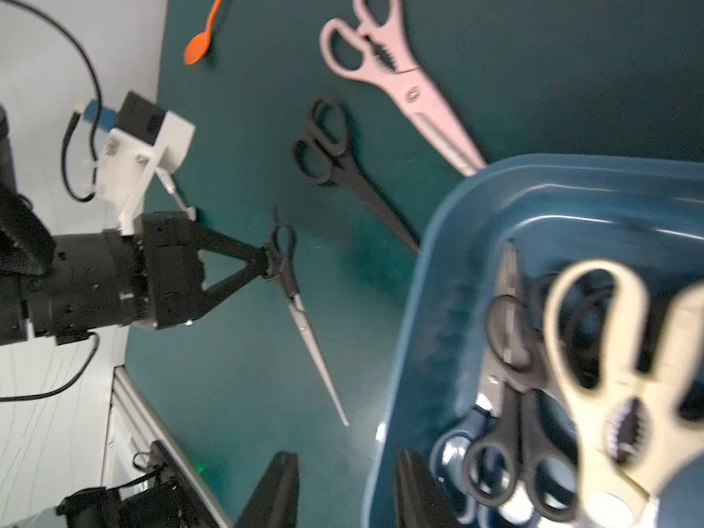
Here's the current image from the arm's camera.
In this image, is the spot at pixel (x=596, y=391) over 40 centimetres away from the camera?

no

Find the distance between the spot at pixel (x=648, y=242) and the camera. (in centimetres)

The z-distance from the camera to the spot at pixel (x=648, y=242) is 19.7 centimetres.

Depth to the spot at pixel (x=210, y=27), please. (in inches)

The estimated depth of the spot at pixel (x=210, y=27) from the camera is 18.2 inches.

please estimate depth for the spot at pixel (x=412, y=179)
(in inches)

Along the camera's viewing axis, the spot at pixel (x=412, y=179) is 11.0 inches out.

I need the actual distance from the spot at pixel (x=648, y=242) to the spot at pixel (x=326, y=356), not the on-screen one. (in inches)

The distance of the spot at pixel (x=648, y=242) from the spot at pixel (x=326, y=356) is about 9.3 inches.

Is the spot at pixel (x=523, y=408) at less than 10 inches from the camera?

yes

